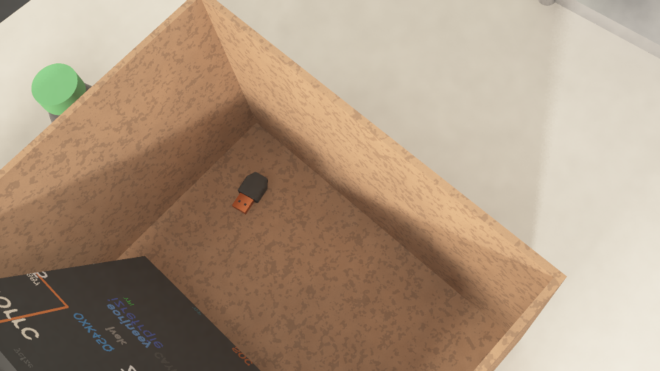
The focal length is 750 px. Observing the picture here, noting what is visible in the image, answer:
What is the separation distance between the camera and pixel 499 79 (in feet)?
1.937

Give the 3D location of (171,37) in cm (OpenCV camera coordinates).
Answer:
(-9.3, -8.7, 44.4)

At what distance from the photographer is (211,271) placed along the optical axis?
1.812 feet

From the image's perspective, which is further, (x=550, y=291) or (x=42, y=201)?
(x=42, y=201)

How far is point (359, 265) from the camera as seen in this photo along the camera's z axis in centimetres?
54.2

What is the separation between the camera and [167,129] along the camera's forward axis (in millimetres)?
503

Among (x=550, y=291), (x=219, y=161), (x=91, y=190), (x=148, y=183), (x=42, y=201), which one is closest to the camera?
(x=550, y=291)

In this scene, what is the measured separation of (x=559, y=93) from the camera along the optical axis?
581 mm

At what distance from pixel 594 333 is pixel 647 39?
0.750 feet

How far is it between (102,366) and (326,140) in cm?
18.7

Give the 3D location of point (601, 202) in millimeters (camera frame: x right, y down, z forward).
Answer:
(196, 13, 546)

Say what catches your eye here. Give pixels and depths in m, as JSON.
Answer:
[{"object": "plug", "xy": [250, 191], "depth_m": 0.562}]

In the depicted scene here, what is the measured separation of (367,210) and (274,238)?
73mm

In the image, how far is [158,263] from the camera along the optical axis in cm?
55.9

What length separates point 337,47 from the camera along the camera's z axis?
0.617 meters

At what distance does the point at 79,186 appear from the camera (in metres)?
0.468

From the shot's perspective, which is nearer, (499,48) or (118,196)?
(118,196)

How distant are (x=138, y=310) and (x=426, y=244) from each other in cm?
18.8
